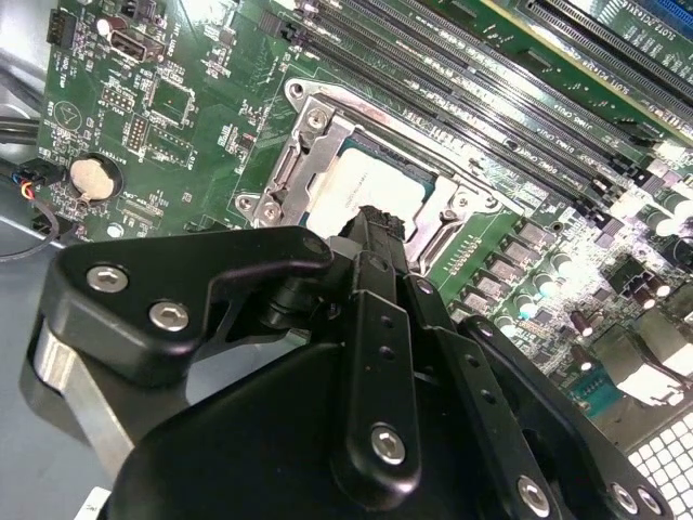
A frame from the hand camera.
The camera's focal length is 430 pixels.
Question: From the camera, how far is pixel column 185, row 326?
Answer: 6.9 centimetres

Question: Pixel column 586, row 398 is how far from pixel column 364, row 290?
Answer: 18.9 centimetres

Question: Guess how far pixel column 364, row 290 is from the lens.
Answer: 9.9 centimetres

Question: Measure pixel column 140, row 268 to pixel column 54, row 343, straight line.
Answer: 1.8 centimetres

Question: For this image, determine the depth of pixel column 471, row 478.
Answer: 7.0 centimetres

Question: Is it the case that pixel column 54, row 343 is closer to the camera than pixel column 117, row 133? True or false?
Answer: true

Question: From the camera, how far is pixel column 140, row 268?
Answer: 7.5 centimetres

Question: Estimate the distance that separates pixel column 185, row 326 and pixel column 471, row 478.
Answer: 5.3 centimetres

